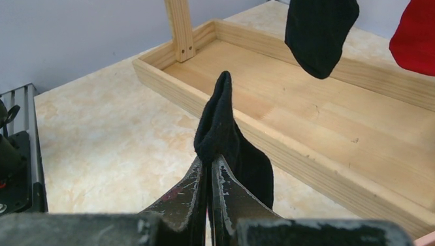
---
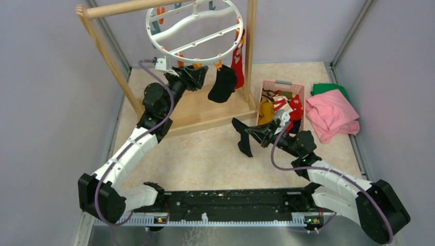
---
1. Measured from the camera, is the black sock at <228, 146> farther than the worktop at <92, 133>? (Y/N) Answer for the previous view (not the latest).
N.
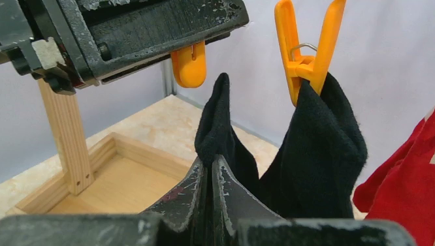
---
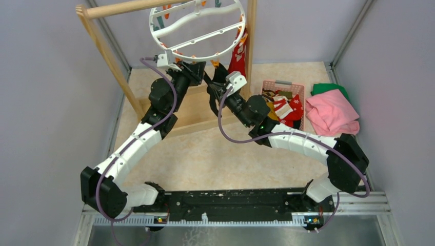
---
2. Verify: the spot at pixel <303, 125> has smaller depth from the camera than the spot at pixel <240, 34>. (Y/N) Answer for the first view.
Y.
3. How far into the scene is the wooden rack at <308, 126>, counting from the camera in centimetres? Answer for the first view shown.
The picture puts the wooden rack at <308, 126> at a depth of 43.3 centimetres.
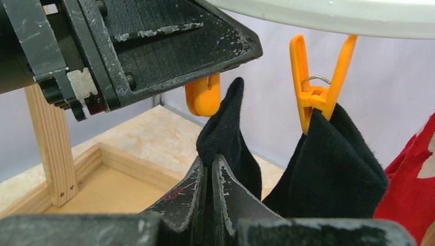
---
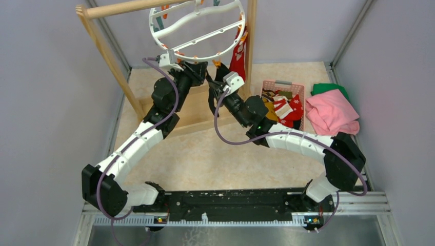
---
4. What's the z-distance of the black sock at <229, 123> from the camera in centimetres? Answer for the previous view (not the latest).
Measured from the camera, the black sock at <229, 123> is 15.2 centimetres away.
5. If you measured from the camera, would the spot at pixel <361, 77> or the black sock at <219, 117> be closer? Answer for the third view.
Between the spot at pixel <361, 77> and the black sock at <219, 117>, the one that comes first in depth is the black sock at <219, 117>.
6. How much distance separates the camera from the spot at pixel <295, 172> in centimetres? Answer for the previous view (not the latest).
The range from the camera to the spot at pixel <295, 172> is 16.7 centimetres.
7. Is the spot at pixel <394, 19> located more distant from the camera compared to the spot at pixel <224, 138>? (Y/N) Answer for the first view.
Y.
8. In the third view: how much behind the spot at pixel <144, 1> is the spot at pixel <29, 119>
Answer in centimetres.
The additional distance from the camera to the spot at pixel <29, 119>, beyond the spot at pixel <144, 1>, is 48.1 centimetres.
